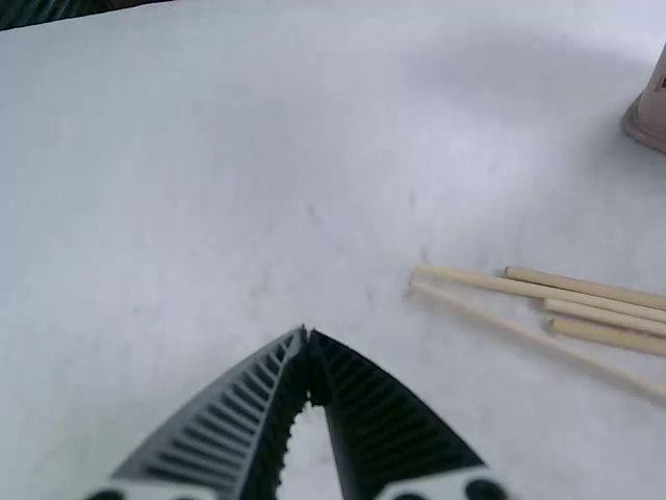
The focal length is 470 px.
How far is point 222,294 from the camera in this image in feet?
0.685

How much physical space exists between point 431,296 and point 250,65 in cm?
17.9

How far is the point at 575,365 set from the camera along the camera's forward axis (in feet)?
0.584

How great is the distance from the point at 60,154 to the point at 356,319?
19.3cm

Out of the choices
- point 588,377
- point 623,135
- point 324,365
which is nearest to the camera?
point 324,365

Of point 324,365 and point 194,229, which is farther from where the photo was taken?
point 194,229

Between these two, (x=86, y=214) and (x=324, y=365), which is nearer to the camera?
(x=324, y=365)

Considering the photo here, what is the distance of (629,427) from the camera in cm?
16.6

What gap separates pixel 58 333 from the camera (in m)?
0.210

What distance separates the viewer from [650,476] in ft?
0.517

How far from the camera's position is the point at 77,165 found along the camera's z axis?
260 mm

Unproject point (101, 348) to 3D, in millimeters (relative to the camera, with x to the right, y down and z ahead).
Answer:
(-95, 45, 204)

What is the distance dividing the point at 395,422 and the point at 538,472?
0.100 meters

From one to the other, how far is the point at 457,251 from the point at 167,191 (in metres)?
0.146

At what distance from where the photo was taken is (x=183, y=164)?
250 mm

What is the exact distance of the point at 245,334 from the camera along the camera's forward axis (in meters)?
0.198

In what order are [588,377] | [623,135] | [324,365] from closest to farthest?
[324,365]
[588,377]
[623,135]

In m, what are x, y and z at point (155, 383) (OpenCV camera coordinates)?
(-0.068, 0.057, 0.193)

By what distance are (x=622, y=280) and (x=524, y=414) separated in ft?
0.228

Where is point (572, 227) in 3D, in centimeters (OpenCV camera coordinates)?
(10.8, -0.7, 20.5)

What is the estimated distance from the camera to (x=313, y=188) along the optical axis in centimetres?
23.2

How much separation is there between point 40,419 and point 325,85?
0.211 meters
